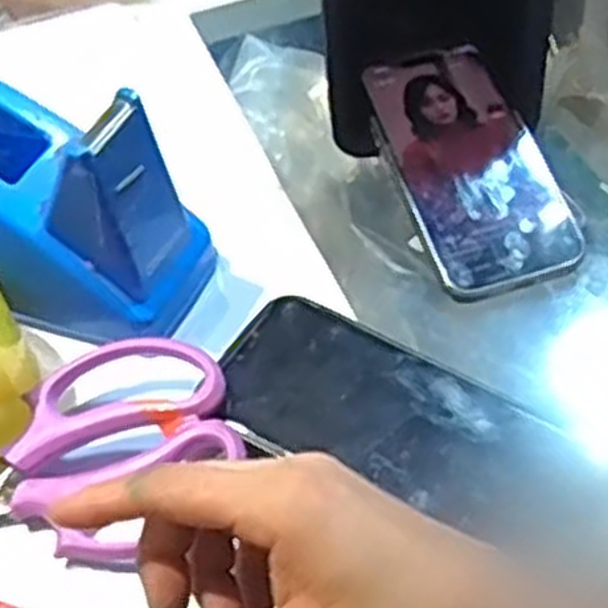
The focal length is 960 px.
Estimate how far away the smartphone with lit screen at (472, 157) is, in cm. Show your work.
Edge pixels: (418, 56), (527, 284)
Physical span parallel to the image plane ≈ 12.5 cm
Span in the image = √((527 - 418)² + (284 - 56)²) = 253 px
Distance = focal length × physical span / span in the image = 960 × 12.5 / 253 = 47.4 cm
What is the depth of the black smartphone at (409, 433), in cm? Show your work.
Edge pixels: (224, 352), (592, 512)
Physical span parallel to the image plane ≈ 17.0 cm
Span in the image = √((592 - 224)² + (512 - 352)²) = 401 px
Distance = focal length × physical span / span in the image = 960 × 17.0 / 401 = 40.7 cm
